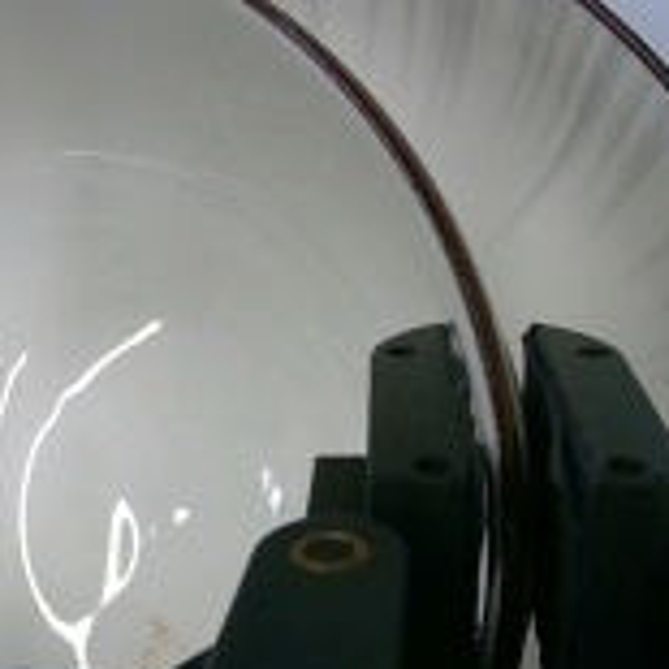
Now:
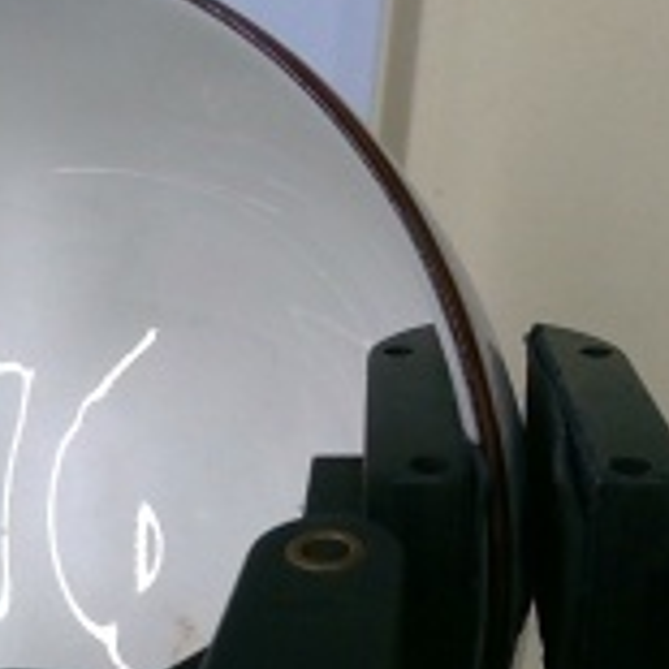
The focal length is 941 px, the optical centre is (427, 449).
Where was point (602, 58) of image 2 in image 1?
out of view
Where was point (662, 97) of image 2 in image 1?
out of view
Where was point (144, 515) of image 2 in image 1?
moved
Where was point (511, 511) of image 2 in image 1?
on the gripper
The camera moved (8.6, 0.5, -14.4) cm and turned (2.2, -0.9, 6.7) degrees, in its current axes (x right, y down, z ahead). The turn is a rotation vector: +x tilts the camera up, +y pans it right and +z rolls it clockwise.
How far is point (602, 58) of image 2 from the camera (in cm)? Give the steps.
In image 1: out of view, so can't triangulate
Depth ≈ 26.1 cm
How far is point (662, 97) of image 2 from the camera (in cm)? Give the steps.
In image 1: out of view, so can't triangulate
Depth ≈ 25.6 cm
